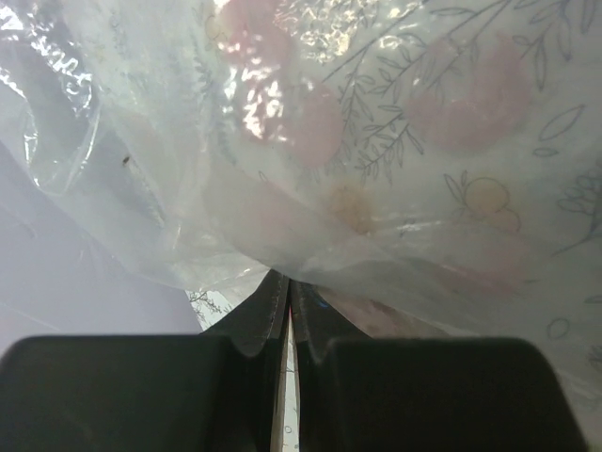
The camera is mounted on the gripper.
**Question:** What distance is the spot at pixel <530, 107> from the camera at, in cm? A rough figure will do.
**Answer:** Roughly 8 cm

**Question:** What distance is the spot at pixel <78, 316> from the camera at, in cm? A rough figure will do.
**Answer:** Roughly 24 cm

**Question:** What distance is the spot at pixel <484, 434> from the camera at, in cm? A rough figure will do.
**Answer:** Roughly 3 cm

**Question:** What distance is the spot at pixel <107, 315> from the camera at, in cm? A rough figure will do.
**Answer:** Roughly 25 cm

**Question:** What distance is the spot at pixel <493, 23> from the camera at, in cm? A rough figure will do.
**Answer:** Roughly 8 cm

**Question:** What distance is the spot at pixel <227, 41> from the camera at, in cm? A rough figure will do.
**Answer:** Roughly 13 cm

